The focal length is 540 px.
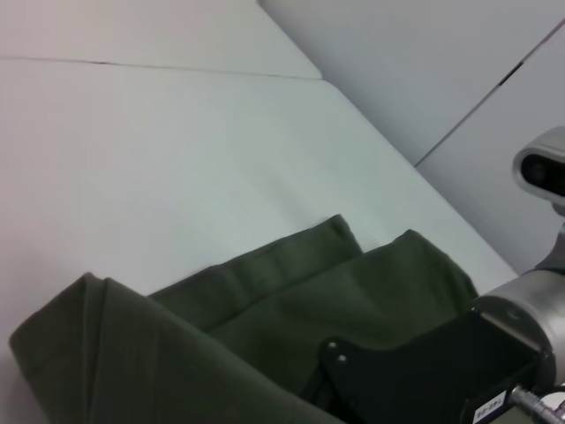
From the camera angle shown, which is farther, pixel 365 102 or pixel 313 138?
pixel 365 102

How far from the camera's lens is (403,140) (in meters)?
0.889

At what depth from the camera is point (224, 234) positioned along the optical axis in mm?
417

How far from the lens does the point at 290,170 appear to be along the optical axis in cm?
56.7

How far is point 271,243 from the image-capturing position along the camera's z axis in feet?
1.462

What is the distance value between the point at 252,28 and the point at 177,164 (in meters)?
0.451

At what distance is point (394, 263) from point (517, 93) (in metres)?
0.465

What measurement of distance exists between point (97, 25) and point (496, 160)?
60.0cm

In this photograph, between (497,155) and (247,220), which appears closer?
(247,220)

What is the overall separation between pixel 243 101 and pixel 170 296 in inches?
13.10

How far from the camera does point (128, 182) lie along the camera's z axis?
15.34 inches

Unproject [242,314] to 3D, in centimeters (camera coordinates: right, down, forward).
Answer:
(-2.3, 6.6, 35.9)

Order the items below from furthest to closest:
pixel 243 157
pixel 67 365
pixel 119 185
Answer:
pixel 243 157
pixel 119 185
pixel 67 365

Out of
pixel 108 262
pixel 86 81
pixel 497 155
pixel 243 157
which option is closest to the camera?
pixel 108 262

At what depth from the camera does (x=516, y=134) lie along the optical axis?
2.643ft

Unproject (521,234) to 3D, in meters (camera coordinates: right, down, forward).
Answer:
(0.374, 0.029, 0.830)

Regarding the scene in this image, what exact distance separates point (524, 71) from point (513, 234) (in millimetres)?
244

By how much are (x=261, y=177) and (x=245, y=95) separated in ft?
0.499

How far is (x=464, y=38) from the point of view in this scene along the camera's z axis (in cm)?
81.2

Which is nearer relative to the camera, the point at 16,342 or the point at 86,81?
the point at 16,342

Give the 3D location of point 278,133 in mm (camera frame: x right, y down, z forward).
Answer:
(2, -93, 611)

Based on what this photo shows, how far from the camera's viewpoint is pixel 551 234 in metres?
0.809

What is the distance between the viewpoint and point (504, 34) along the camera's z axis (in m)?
0.785
